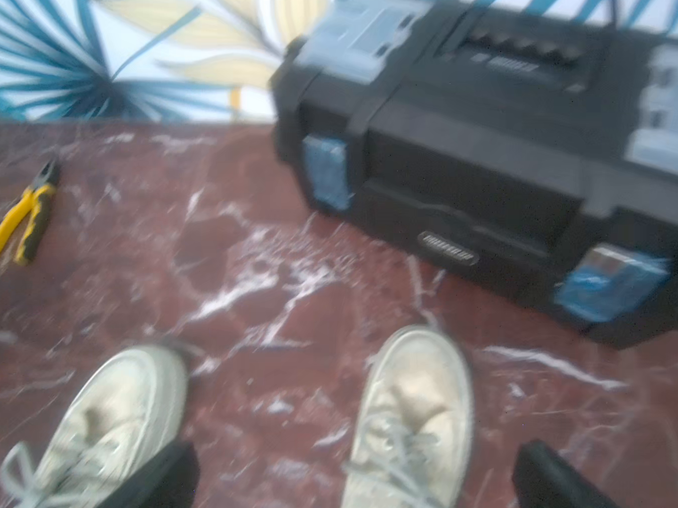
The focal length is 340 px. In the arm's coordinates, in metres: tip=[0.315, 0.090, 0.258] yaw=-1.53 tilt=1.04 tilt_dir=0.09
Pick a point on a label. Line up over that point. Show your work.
Label: at (429, 240)
Where the gripper would land: (374, 484)
Gap right in the picture ≈ 0.063 m
Gap up in the picture ≈ 0.203 m
Picture right, in the arm's axes = (cos(yaw), sin(yaw)) = (cos(-1.53), sin(-1.53)) = (0.041, -0.999)
Picture up, in the arm's axes = (-sin(yaw), cos(yaw)) = (0.999, 0.041)
Move = gap right × picture right + gap up × picture up = 0.063 × (0.041, -0.999) + 0.203 × (0.999, 0.041) = (0.205, -0.055) m
New position = tip + move = (0.315, 0.090) + (0.205, -0.055) = (0.520, 0.035) m
Distance to move = √(0.205² + (-0.055)²) = 0.212 m
Lined up before moving (within 0.02 m)? 0.212 ≥ 0.02, so no
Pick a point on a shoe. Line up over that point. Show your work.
Shoe: at (125, 412)
Where the gripper would land: (374, 484)
Gap right in the picture ≈ -0.230 m
Gap up in the picture ≈ 0.053 m
Picture right, in the arm's axes = (cos(yaw), sin(yaw)) = (cos(-1.53), sin(-1.53)) = (0.041, -0.999)
Picture up, in the arm's axes = (-sin(yaw), cos(yaw)) = (0.999, 0.041)
Move = gap right × picture right + gap up × picture up = -0.230 × (0.041, -0.999) + 0.053 × (0.999, 0.041) = (0.044, 0.232) m
New position = tip + move = (0.315, 0.090) + (0.044, 0.232) = (0.359, 0.322) m
Distance to move = √(0.044² + 0.232²) = 0.236 m
Lined up before moving (within 0.02 m)? 0.236 ≥ 0.02, so no
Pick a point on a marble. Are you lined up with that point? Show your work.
Marble: at (189, 255)
Where the gripper would land: (374, 484)
Gap right in the picture ≈ -0.236 m
Gap up in the picture ≈ 0.240 m
Picture right, in the arm's axes = (cos(yaw), sin(yaw)) = (cos(-1.53), sin(-1.53)) = (0.041, -0.999)
Picture up, in the arm's axes = (-sin(yaw), cos(yaw)) = (0.999, 0.041)
Move = gap right × picture right + gap up × picture up = -0.236 × (0.041, -0.999) + 0.240 × (0.999, 0.041) = (0.230, 0.246) m
New position = tip + move = (0.315, 0.090) + (0.230, 0.246) = (0.545, 0.336) m
Distance to move = √(0.230² + 0.246²) = 0.337 m
Lined up (within 0.02 m)? 0.337 ≥ 0.02, so no
